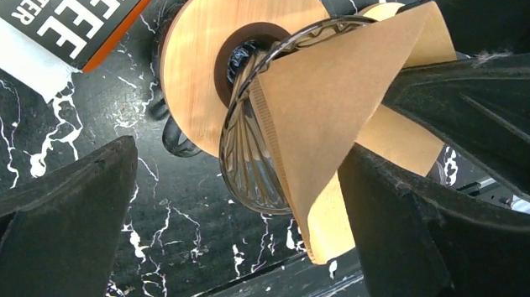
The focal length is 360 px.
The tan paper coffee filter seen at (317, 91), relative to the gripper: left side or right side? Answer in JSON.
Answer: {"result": "right"}
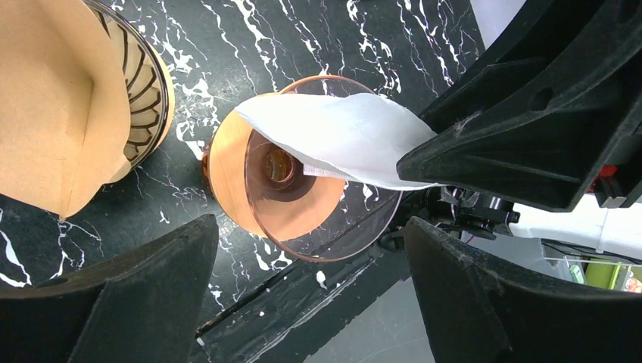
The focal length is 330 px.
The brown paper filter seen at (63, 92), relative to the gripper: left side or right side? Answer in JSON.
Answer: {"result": "left"}
